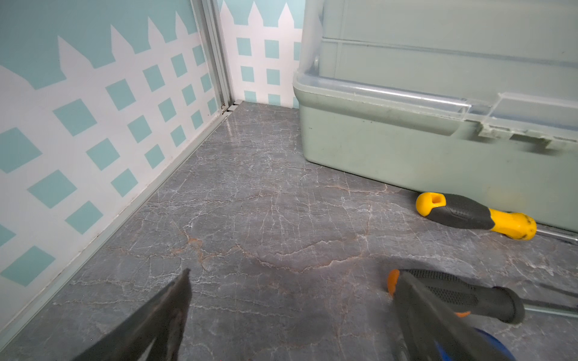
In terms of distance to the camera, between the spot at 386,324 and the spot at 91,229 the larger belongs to the spot at 91,229.
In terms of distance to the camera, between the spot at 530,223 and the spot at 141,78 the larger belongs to the spot at 141,78.
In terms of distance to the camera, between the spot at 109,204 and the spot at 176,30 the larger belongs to the spot at 176,30.
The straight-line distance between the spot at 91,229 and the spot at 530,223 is 51.0 centimeters.
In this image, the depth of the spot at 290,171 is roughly 28.8 centimeters.
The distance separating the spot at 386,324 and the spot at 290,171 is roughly 18.8 centimeters.
